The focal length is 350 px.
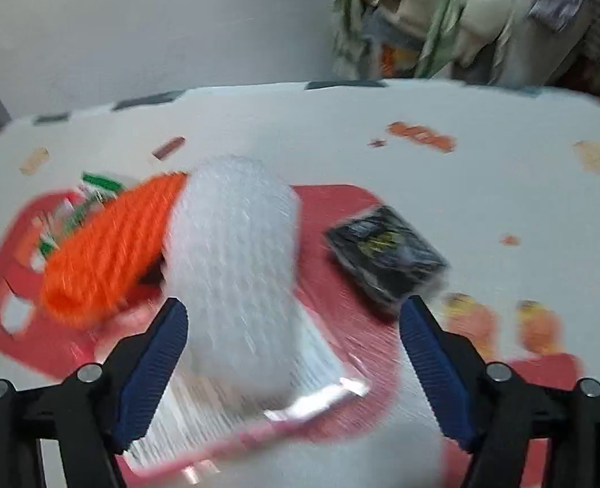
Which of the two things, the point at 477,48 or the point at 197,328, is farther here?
the point at 477,48

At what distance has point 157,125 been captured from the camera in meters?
0.346

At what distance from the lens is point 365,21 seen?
69.2 centimetres

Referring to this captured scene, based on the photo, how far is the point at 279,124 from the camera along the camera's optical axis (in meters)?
0.317

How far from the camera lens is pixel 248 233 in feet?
0.534

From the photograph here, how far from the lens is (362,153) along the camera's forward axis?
0.909 feet

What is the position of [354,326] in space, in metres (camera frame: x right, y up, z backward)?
(0.031, -0.047, -0.192)

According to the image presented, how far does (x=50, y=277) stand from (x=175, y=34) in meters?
0.952

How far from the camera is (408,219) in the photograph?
0.761 ft

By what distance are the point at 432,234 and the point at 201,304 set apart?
15.5 centimetres

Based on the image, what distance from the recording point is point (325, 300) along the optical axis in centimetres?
20.5

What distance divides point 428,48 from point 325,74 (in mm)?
580

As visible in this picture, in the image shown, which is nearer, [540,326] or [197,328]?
[197,328]

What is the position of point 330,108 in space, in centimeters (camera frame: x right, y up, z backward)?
(3.0, 13.0, -32.1)

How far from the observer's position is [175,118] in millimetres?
351

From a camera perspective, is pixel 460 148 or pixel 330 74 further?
pixel 330 74

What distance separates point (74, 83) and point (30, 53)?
0.205 meters
